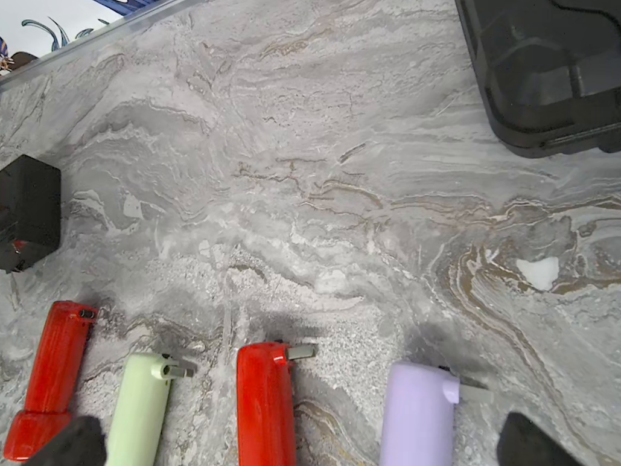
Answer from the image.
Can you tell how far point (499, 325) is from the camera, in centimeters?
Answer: 24.2
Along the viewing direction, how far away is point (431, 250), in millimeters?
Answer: 269
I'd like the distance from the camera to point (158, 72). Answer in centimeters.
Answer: 44.6
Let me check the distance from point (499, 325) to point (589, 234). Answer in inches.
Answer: 2.7
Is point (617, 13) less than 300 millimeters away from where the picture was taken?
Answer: yes
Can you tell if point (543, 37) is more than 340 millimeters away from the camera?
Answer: no
